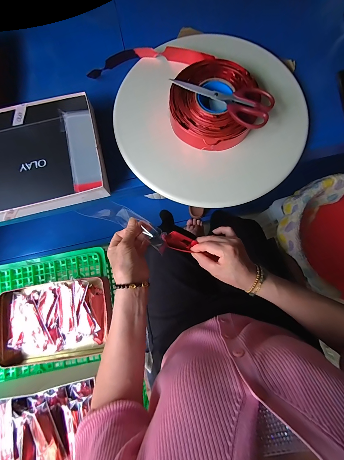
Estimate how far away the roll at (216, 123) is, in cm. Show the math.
Edge pixels: (213, 59), (213, 151)
Real size ≈ 18.9 cm
Size in the image = 151 - 59 = 92 px
Focal length ≈ 210 px
Depth = focal length * real size / size in the image = 210 * 18.9 / 92 = 43.1 cm
